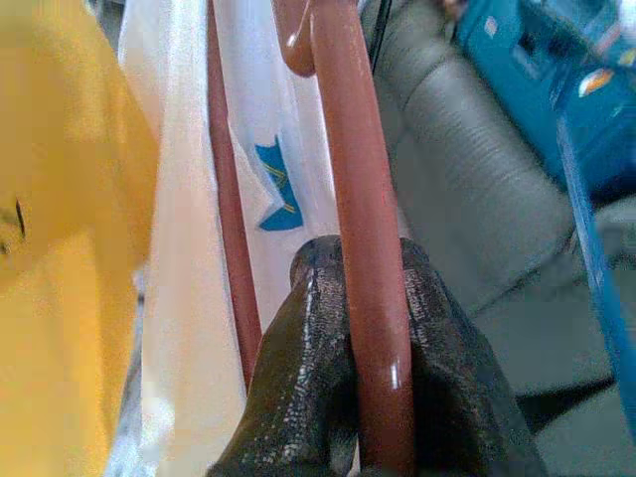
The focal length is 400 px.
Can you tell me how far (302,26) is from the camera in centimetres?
7.6

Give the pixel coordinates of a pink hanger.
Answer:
(350,179)

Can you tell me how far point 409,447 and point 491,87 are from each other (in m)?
0.932

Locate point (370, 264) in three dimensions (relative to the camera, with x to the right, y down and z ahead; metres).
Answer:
(0.009, 0.005, 0.063)

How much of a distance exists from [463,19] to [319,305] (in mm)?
1045

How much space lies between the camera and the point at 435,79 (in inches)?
37.20

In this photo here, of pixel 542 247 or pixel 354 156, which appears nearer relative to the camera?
pixel 354 156

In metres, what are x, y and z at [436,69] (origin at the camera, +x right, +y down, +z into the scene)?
(0.287, -0.392, 0.953)

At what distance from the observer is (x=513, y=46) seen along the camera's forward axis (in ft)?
2.603

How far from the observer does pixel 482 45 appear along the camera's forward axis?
2.858ft

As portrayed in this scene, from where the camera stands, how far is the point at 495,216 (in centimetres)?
74.7

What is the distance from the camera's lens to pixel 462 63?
3.006 ft

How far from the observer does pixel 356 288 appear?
0.209 ft

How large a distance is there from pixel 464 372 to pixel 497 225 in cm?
75.3

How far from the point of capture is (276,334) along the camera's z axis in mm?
64

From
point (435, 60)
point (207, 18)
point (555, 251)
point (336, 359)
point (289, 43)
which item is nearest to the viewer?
point (336, 359)

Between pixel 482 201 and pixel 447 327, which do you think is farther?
pixel 482 201
